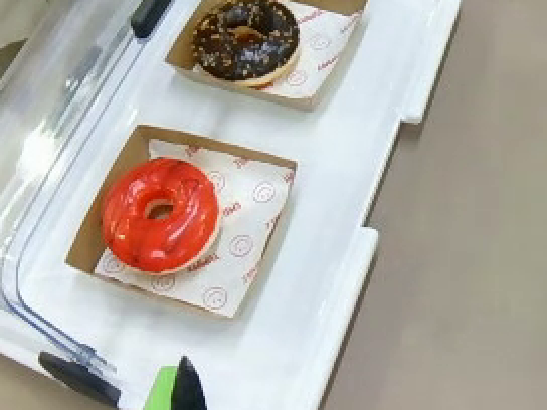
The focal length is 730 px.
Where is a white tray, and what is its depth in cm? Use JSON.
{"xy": [264, 360], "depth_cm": 48.6}
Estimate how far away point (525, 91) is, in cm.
60.1
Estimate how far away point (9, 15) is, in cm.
80.3
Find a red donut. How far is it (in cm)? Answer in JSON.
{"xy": [161, 210], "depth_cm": 53.4}
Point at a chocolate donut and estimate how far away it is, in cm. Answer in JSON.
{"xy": [246, 39], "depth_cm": 61.4}
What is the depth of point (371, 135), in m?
0.576
